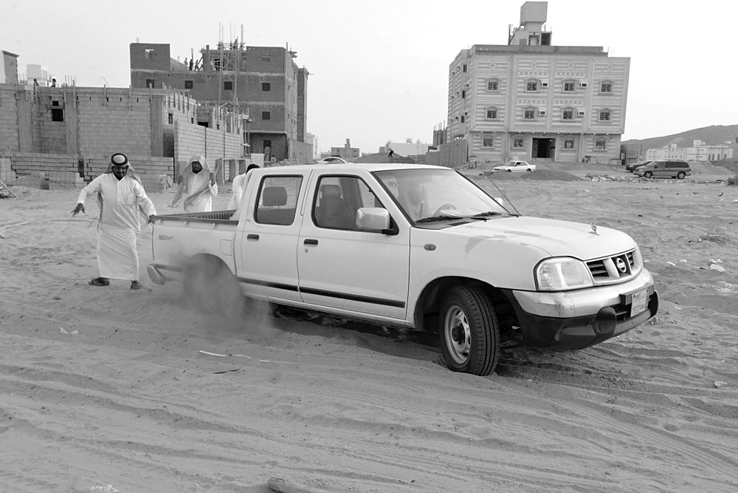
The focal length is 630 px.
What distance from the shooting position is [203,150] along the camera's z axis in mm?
35219

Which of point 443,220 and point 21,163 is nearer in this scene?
point 443,220

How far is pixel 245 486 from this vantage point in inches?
128

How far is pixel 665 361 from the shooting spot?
5301 millimetres

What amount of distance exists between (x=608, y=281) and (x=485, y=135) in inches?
2403

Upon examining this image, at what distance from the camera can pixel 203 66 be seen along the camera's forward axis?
7000 centimetres

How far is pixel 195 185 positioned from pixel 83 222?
266 inches

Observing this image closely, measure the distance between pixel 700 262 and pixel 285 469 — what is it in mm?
8142

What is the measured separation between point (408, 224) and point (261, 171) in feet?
6.67

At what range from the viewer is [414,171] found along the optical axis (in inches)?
228

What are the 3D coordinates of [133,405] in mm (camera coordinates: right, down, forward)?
(-1654, 1113, 4398)

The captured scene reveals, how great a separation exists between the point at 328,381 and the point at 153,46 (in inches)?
2906

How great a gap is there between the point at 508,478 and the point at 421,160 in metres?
67.8

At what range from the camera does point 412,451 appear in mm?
3689

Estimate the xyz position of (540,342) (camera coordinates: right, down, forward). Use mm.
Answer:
(1219, 682, 4457)

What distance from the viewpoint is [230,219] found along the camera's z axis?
6.62 metres

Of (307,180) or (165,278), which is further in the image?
(165,278)

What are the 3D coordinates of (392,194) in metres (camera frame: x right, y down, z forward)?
(0.21, -0.44, 5.39)

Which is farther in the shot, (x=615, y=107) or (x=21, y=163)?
(x=615, y=107)

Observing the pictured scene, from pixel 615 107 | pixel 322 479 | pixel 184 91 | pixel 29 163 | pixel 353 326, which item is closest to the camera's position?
pixel 322 479

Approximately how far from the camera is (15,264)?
993 cm

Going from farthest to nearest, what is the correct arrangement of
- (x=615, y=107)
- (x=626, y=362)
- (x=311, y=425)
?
(x=615, y=107), (x=626, y=362), (x=311, y=425)

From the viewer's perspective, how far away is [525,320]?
4.45m
